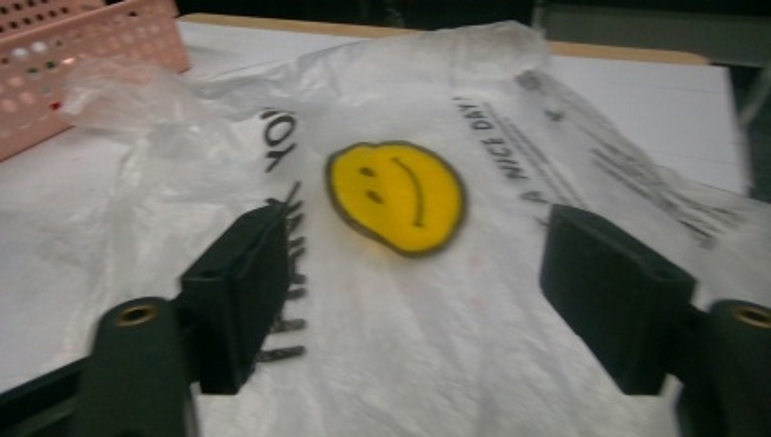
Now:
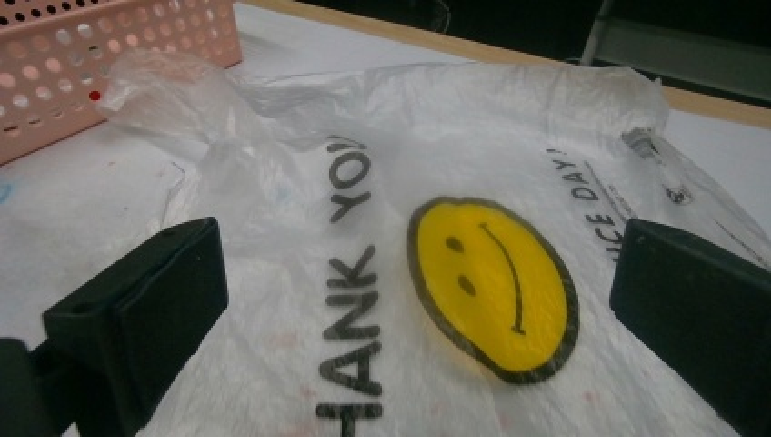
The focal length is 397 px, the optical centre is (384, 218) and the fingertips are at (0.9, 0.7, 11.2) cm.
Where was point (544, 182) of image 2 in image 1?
[449, 122]
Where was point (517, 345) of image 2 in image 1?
[416, 233]
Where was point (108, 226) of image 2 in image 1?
[76, 204]
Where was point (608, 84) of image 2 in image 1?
[499, 38]
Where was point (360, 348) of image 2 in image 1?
[290, 254]
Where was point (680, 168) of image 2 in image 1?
[560, 95]
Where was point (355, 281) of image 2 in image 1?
[285, 209]
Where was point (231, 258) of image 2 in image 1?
[180, 204]
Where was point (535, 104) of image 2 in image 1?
[442, 64]
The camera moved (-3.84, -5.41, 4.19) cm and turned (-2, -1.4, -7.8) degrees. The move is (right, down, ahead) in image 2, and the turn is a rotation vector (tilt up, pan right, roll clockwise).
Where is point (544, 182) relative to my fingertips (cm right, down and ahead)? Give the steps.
Match in image 1: (449, 122)
Lens distortion: small
With the camera's turn undone = (449, 122) rotated by (2, 1.4, 7.8) degrees = (473, 117)
Disparity in x = 473 - 544 = -71 px
Pixels from centre = 473 - 384 = 89 px
Depth = (focal length * move right - pixels from centre * move ahead) / disparity = (397 * (-3.84) - 89 * 4.19) / (-71) = (-1524.48 - 372.91) / (-71) = -1897.39 / (-71) = 26.7 cm
Right of the camera = (x - centre x) * depth / focal length = (544 - 384) * 26.7 / 397 = 10.8 cm
Down from the camera = (y - centre y) * depth / focal length = (182 - 218) * 26.7 / 397 = -2.4 cm
Offset = (right, down, depth) - fingertips = (10.8, -2.4, 26.7) - (0.9, 0.7, 11.2) = (9.9, -3.1, 15.5) cm
Between the fingers? no
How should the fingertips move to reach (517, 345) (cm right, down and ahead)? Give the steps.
Match in image 1: (416, 233)
Lens distortion: small
With the camera's turn undone = (416, 233) rotated by (2, 1.4, 7.8) degrees = (424, 224)
Disparity in y = 224 - 345 = -121 px
Pixels from centre = 224 - 218 = 6 px
Depth = (focal length * move down - pixels from centre * move ahead) / disparity = (397 * (-5.41) - 6 * 4.19) / (-121) = (-2147.77 - 25.14) / (-121) = -2172.91 / (-121) = 18.0 cm
Right of the camera = (x - centre x) * depth / focal length = (517 - 384) * 18.0 / 397 = 6.0 cm
Down from the camera = (y - centre y) * depth / focal length = (345 - 218) * 18.0 / 397 = 5.8 cm
Offset = (right, down, depth) - fingertips = (6.0, 5.8, 18.0) - (0.9, 0.7, 11.2) = (5.1, 5.1, 6.8) cm
Between the fingers? no
